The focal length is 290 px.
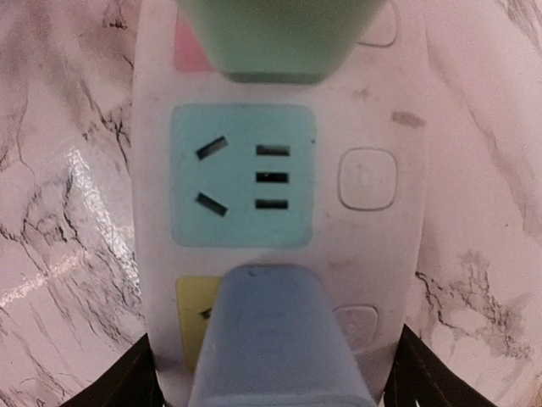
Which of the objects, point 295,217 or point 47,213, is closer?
point 295,217

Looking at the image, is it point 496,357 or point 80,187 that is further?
point 496,357

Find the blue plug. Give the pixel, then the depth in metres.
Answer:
[271, 314], 0.056 metres

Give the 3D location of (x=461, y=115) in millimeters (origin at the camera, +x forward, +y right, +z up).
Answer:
(95, 80, 34)

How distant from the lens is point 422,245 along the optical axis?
0.10 metres

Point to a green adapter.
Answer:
(279, 34)

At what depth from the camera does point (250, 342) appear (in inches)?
1.98

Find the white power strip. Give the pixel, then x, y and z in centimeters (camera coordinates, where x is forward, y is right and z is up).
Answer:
(381,102), at (6.4, 2.8, 2.4)

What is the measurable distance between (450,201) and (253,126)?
87 mm

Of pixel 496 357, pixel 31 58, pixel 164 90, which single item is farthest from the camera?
pixel 496 357

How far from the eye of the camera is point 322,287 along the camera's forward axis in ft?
0.22

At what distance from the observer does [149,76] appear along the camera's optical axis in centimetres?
6.1

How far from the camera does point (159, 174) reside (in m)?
0.07

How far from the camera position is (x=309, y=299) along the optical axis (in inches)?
2.39

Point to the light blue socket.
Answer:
(243, 175)

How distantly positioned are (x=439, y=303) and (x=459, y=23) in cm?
12.3

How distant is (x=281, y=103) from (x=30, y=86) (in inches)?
4.25

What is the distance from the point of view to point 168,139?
64 mm

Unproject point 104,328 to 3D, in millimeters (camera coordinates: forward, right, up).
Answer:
(106, -69, -55)

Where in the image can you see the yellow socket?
(193, 314)

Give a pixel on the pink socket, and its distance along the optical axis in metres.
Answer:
[187, 52], 0.061 metres

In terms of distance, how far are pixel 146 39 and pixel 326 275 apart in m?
0.07

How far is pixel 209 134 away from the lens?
64 mm
